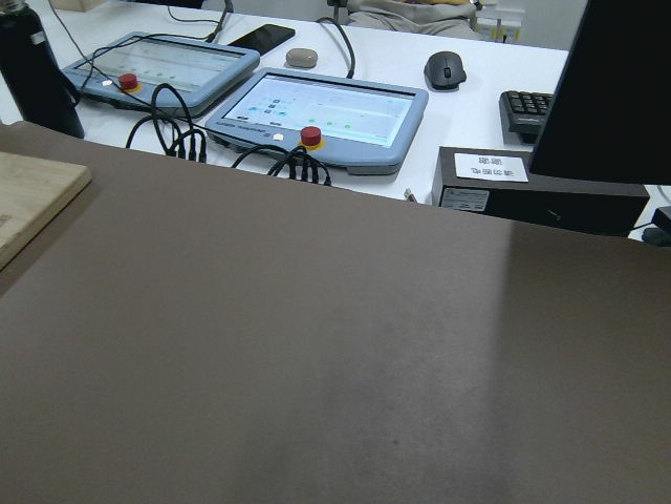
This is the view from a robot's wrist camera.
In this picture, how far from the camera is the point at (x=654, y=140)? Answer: 42.9cm
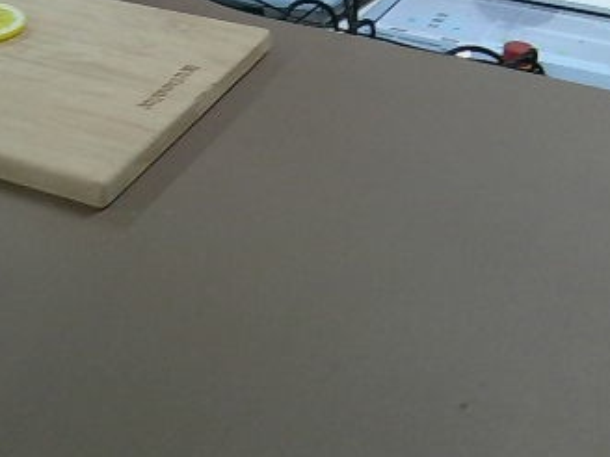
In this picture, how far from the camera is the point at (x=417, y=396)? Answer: 36.6cm
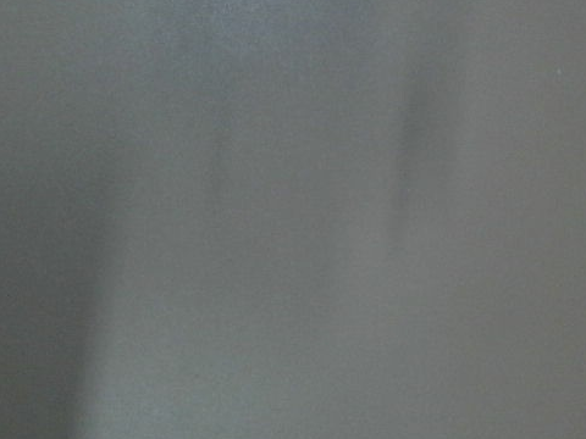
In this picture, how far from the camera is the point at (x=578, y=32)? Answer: 32.0cm
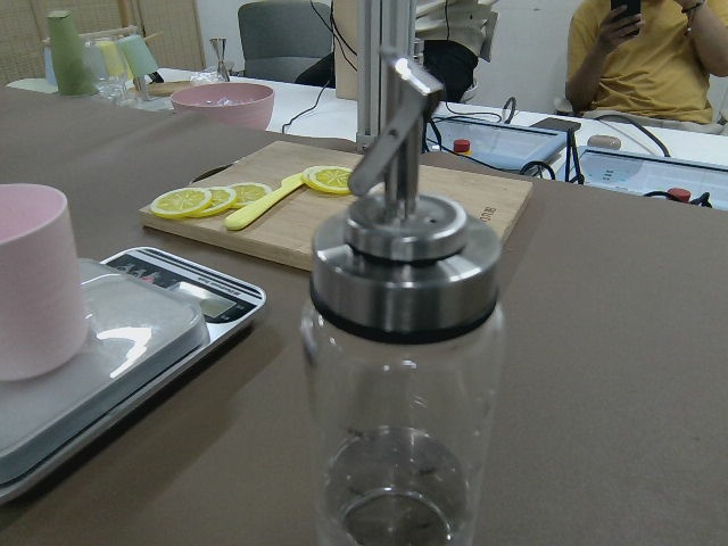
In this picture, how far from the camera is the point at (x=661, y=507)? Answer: 25.4cm
